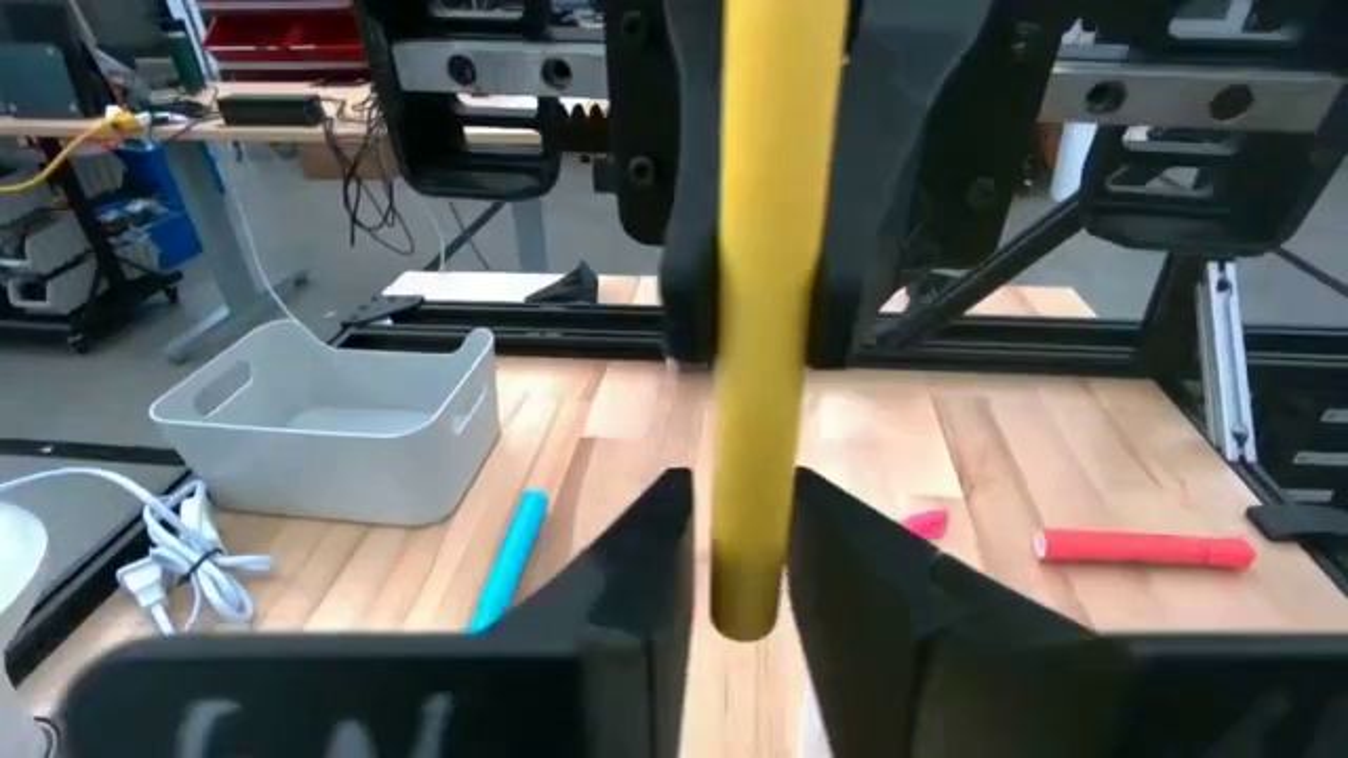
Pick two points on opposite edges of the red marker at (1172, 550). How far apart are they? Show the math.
Actual size ~ 12.5 cm
Endpoints: (1034, 544), (1253, 554)
Size in the image = sqrt((1253 - 1034)**2 + (554 - 544)**2) = 219 px
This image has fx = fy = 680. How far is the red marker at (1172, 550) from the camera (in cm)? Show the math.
Distance from the camera = focal length * actual size / size in the image = 680 * 12.5 / 219 = 38.8 cm
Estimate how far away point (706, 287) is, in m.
0.07
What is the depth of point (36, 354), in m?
2.48
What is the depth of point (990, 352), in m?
0.61
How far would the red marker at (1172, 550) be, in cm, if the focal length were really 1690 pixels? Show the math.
Distance from the camera = focal length * actual size / size in the image = 1690 * 12.5 / 219 = 96.5 cm
